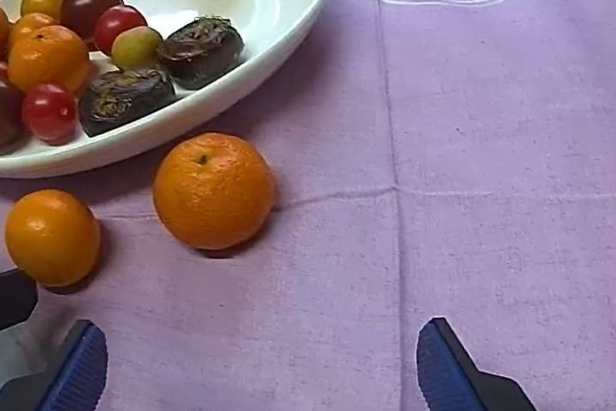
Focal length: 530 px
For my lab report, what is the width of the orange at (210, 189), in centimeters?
4.3 centimeters

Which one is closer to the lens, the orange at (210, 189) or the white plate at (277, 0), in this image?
the orange

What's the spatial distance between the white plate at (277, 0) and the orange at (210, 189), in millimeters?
156 millimeters

